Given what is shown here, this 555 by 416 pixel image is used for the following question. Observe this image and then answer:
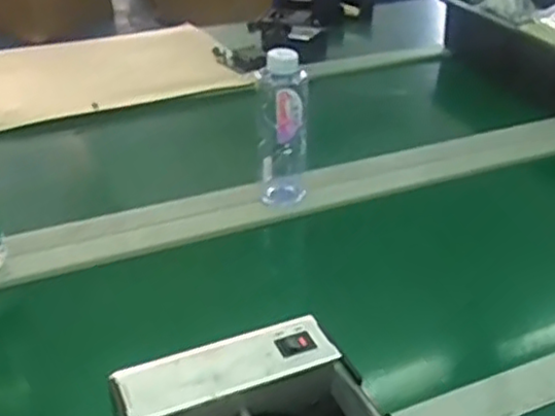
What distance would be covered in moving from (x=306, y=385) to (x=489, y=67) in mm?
968

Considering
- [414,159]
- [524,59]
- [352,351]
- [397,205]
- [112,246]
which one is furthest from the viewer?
[352,351]

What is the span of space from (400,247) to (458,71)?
0.396 meters

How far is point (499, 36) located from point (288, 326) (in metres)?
0.908

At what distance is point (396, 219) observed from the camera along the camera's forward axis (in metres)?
1.459

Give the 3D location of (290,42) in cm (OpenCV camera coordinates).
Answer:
(2.4, -29.8, 126.8)

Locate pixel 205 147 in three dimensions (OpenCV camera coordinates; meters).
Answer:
(-0.109, -0.091, 1.064)

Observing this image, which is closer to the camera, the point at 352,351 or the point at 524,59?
the point at 524,59

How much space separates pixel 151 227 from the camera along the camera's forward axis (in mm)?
789

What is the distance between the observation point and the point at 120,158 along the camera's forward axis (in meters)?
1.058

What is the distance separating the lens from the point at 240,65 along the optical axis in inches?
49.22

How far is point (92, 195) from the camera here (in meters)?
1.066

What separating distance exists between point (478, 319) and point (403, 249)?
234mm

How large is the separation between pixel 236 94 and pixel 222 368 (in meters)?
0.691

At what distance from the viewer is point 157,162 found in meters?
1.070

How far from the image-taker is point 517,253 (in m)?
1.406

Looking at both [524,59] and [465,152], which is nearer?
[465,152]

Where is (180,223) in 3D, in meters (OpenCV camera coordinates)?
(-0.109, 0.018, 0.793)

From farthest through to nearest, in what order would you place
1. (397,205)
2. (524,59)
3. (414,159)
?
(397,205), (524,59), (414,159)

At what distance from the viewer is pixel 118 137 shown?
3.433 feet

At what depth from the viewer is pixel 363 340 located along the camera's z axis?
160.1 centimetres

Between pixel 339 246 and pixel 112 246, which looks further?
pixel 339 246

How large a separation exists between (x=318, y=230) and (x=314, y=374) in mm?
1099
